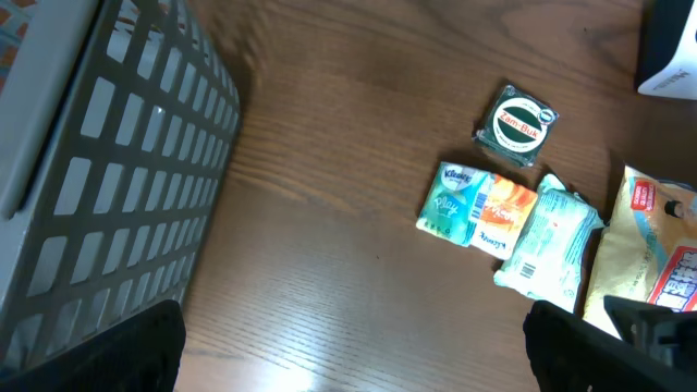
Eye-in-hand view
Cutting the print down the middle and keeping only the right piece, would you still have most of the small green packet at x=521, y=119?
yes
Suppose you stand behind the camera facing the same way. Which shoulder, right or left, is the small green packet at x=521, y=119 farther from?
left
